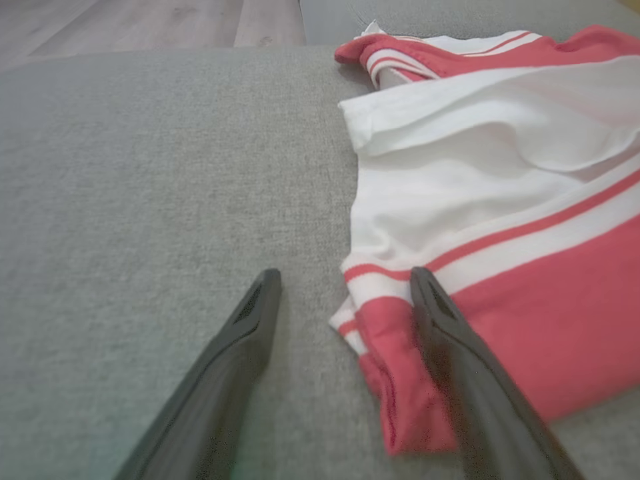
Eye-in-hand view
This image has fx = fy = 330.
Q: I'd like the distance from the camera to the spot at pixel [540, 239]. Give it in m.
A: The spot at pixel [540, 239] lies at roughly 0.099 m from the camera.
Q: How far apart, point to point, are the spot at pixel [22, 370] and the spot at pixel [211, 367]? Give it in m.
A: The direct distance between the spot at pixel [22, 370] and the spot at pixel [211, 367] works out to 0.061 m.
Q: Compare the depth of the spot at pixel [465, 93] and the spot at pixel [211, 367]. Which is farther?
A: Between the spot at pixel [465, 93] and the spot at pixel [211, 367], the object deeper in the scene is the spot at pixel [465, 93].
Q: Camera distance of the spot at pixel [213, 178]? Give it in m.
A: The spot at pixel [213, 178] has a depth from the camera of 0.137 m.
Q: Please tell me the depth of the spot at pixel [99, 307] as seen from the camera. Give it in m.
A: In this image, the depth of the spot at pixel [99, 307] is roughly 0.100 m.
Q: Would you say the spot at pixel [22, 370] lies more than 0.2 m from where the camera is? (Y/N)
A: N.
